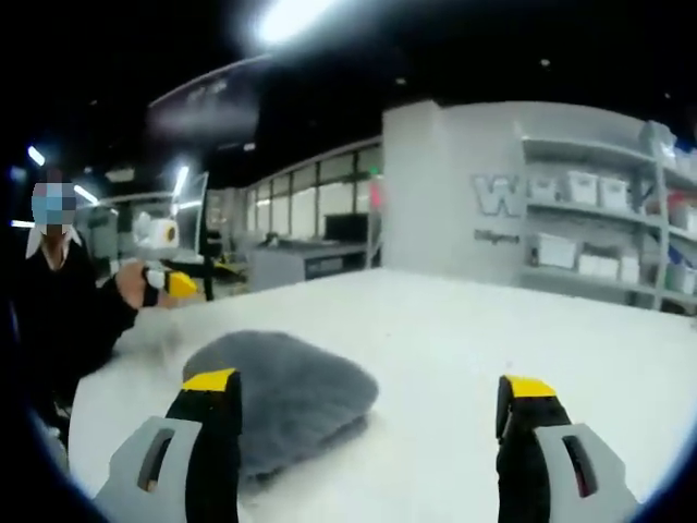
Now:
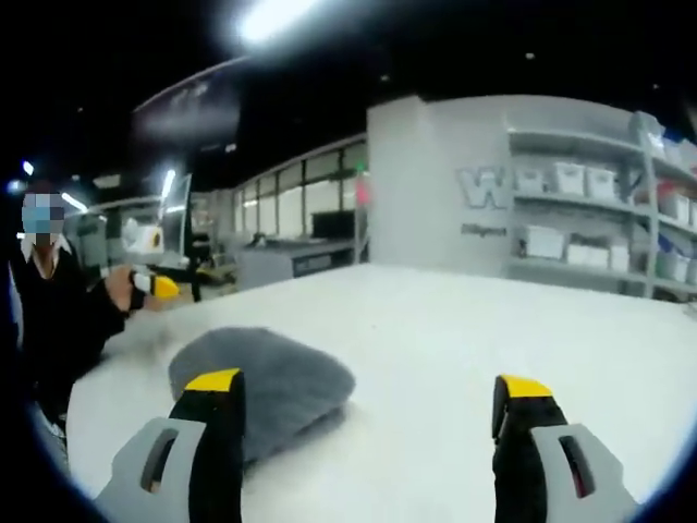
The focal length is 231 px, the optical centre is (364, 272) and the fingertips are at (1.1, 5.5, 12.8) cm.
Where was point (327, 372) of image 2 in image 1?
[351, 380]
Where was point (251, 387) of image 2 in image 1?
[269, 394]
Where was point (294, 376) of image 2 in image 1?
[317, 384]
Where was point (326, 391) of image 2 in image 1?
[348, 399]
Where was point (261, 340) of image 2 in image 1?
[281, 345]
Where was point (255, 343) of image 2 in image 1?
[273, 348]
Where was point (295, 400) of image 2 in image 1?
[317, 408]
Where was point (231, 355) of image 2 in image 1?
[245, 359]
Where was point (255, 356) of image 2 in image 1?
[273, 361]
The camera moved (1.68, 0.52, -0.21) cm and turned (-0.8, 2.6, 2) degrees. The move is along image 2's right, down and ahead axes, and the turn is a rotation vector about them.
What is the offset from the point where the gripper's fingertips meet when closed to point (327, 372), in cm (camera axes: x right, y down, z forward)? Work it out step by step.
In image 1: (351, 380)
Lens distortion: too large to triangulate
Estimated depth ≈ 21.2 cm
Right of the camera ≈ -3.7 cm
Down from the camera ≈ 9.9 cm
Offset = (right, down, depth) - fingertips = (-3.7, 9.9, 21.2) - (1.1, 5.5, 12.8) = (-4.8, 4.4, 8.4) cm
Is that point where the fingertips would close? no
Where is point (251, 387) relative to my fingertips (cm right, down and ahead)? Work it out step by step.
In image 1: (269, 394)
Lens distortion: too large to triangulate
Estimated depth ≈ 17.4 cm
Right of the camera ≈ -10.4 cm
Down from the camera ≈ 10.5 cm
Offset = (right, down, depth) - fingertips = (-10.4, 10.5, 17.4) - (1.1, 5.5, 12.8) = (-11.5, 5.0, 4.6) cm
Is that point where the fingertips would close? no
